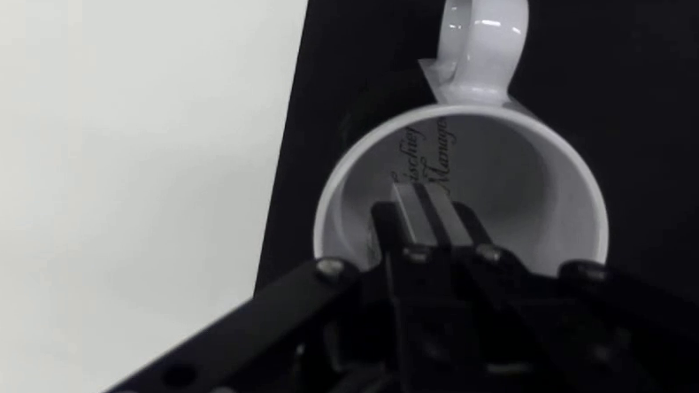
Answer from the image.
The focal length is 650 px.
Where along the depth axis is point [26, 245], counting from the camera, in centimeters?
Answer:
33.4 centimeters
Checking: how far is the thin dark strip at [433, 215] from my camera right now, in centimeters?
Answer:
15.1 centimeters
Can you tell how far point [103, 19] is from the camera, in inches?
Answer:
11.3 inches
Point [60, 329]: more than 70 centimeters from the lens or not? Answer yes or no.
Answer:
No
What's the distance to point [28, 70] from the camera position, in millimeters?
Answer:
297 millimeters
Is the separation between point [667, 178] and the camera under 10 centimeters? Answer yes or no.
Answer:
No
